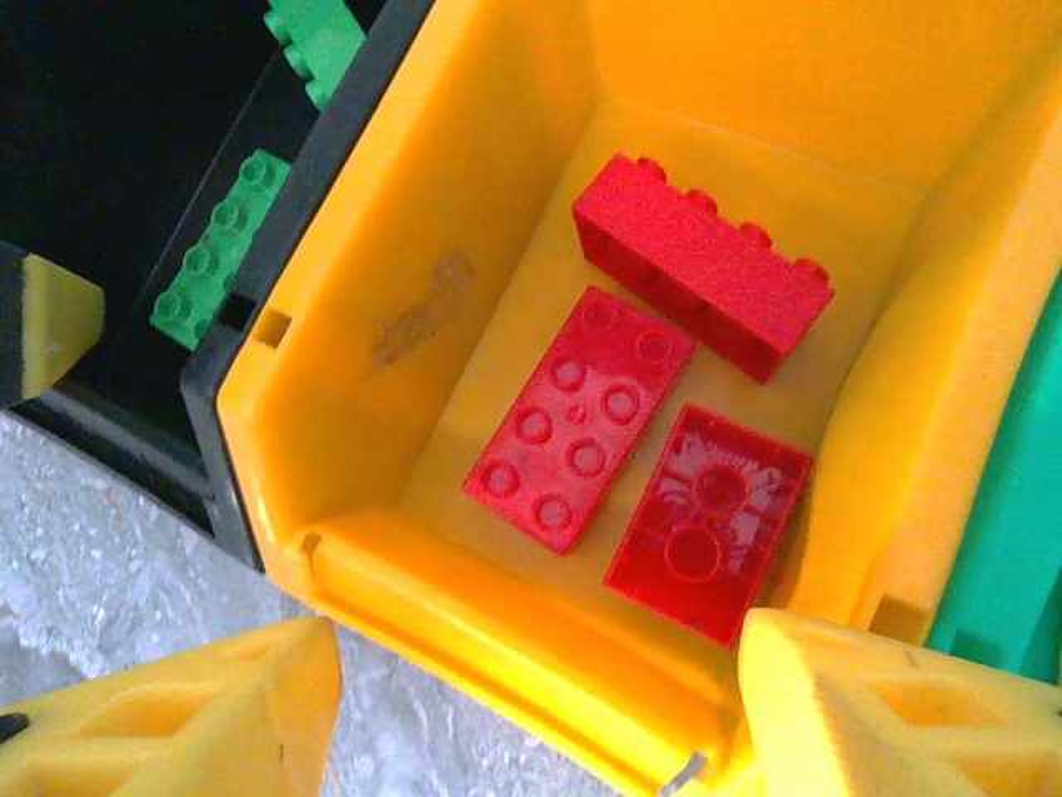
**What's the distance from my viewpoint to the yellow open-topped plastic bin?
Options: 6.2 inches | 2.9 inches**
6.2 inches

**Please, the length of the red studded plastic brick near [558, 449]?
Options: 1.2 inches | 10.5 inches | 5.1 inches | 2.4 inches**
2.4 inches

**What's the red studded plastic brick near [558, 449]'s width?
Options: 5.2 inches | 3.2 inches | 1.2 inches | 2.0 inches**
1.2 inches

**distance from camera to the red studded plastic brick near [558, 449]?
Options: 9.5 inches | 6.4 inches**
6.4 inches

